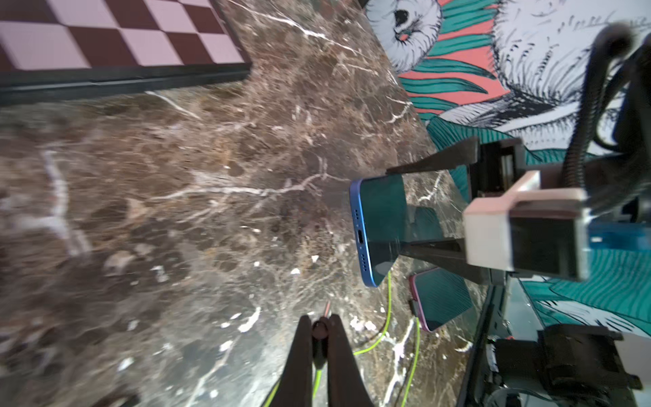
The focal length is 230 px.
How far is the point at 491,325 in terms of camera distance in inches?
16.00

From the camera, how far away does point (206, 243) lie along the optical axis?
19.0 centimetres

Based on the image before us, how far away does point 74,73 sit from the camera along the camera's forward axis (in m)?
0.15

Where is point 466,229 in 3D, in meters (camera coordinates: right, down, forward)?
(0.082, 0.017, 0.128)

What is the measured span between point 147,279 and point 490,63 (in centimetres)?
69.6

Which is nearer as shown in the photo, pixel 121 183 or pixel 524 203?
pixel 524 203

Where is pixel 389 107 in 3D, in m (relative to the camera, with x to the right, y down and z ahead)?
(0.146, -0.177, 0.483)

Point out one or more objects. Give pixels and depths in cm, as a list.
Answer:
- pink-edged phone [442,303]: 34.6 cm
- blue-edged phone [378,225]: 17.0 cm

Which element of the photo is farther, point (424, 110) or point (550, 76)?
point (424, 110)

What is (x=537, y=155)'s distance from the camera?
1.638ft

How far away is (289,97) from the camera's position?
310mm

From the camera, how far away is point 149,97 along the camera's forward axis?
20.2 cm

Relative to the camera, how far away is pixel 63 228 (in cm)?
14.4

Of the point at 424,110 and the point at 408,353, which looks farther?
the point at 424,110

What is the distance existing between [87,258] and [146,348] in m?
0.07

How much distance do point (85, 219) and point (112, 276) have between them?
4.0 cm

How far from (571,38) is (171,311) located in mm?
720

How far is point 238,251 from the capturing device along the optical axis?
20.3 centimetres
